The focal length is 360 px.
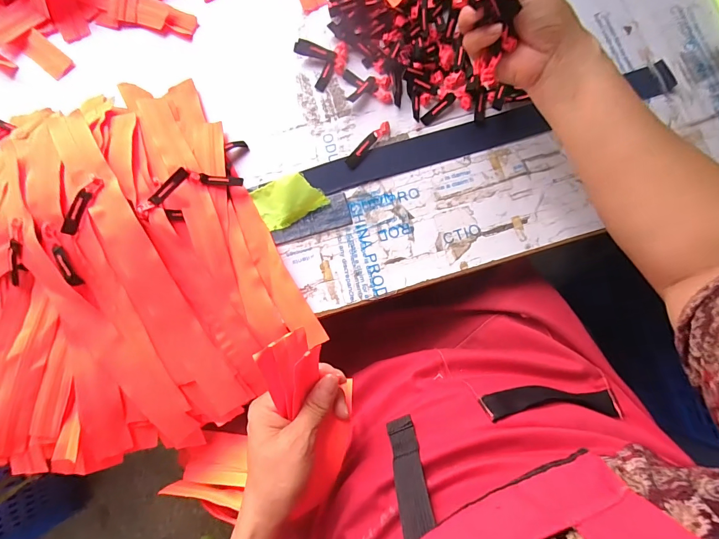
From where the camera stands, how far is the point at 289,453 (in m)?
0.272

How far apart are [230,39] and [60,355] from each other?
413 mm

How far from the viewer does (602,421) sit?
12.69 inches

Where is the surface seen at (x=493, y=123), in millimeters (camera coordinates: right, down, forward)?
(157, -171, 416)

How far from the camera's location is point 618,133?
0.286m

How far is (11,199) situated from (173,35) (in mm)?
270

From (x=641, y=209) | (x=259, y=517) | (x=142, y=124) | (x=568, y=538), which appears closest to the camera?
(x=568, y=538)

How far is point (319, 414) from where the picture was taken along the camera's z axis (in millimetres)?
295

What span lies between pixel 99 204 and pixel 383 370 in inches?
13.13

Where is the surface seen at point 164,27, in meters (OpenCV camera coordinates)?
(-0.244, -0.302, 0.444)

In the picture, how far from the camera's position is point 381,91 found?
1.399 feet

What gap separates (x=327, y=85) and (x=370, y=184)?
13.7 centimetres

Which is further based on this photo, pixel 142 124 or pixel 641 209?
pixel 142 124

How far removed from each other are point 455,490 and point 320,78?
45.2cm

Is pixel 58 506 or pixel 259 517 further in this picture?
pixel 58 506

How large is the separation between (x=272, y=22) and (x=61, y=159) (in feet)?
0.970

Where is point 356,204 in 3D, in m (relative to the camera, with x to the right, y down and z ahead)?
(-0.003, -0.075, 0.408)

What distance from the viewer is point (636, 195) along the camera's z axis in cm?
29.2

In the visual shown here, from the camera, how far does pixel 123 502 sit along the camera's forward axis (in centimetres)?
103.6

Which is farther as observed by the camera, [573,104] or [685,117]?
[685,117]

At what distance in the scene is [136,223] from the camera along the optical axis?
33.5 cm

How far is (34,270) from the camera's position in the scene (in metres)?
0.345

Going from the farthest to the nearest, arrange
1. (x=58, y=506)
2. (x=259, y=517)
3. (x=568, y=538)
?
(x=58, y=506), (x=259, y=517), (x=568, y=538)
